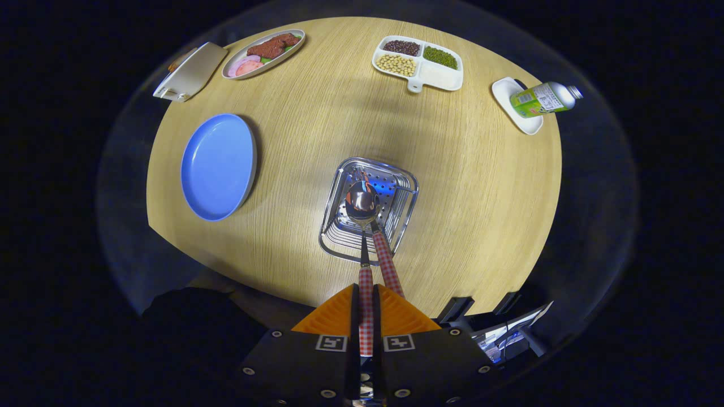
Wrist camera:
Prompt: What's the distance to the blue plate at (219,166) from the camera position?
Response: I'd estimate 24.3 centimetres.

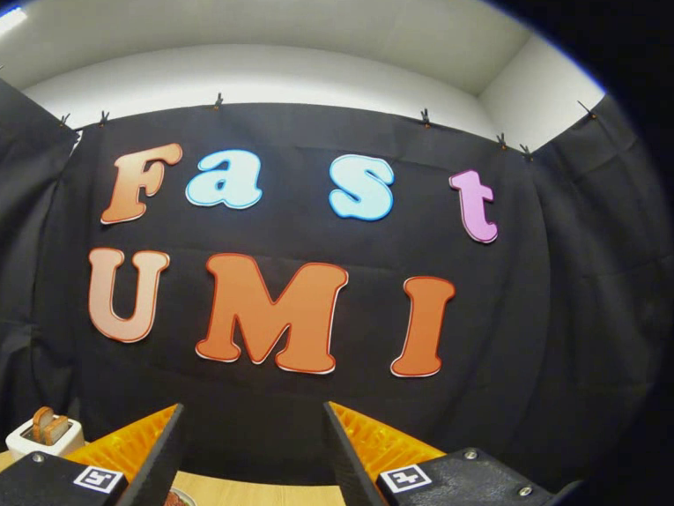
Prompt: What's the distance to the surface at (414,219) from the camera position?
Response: I'd estimate 81.0 centimetres.

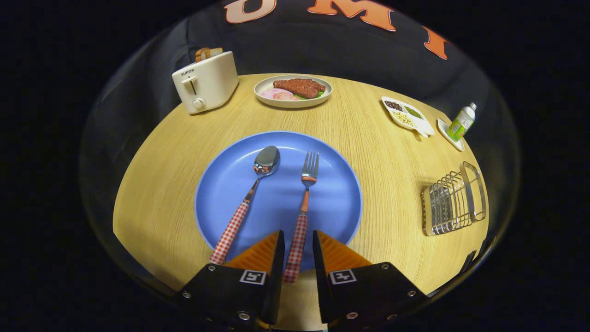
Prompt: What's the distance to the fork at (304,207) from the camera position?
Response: I'd estimate 17.1 centimetres.

